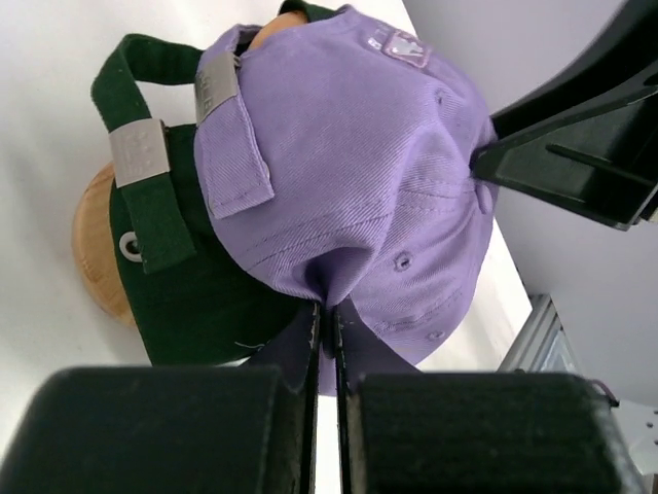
As viewed by the camera, the gripper fingers sit, relative to the wooden stand at [93, 247], on the right.
The dark green cap at [195, 298] sits, compared with the wooden stand at [93, 247], to the right in the photo.
the wooden stand at [93, 247] is the destination; in depth from the camera, the dark green cap at [195, 298] goes farther
